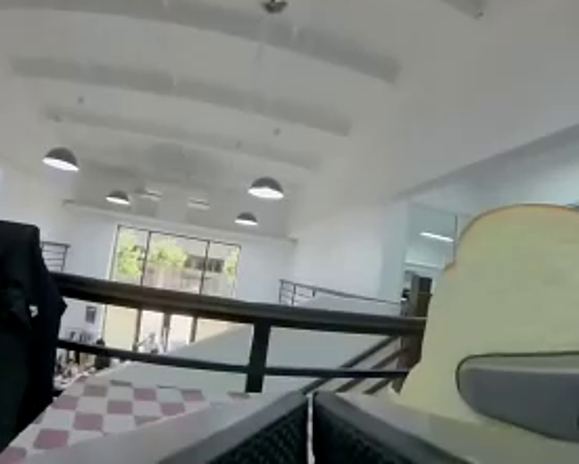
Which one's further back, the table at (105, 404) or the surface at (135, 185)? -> surface at (135, 185)
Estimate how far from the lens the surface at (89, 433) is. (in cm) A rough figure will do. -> 53
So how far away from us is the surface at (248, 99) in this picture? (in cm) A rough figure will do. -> 459
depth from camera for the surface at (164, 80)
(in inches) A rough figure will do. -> 171
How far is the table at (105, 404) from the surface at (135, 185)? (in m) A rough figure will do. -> 6.30
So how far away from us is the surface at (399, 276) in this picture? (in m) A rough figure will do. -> 3.84
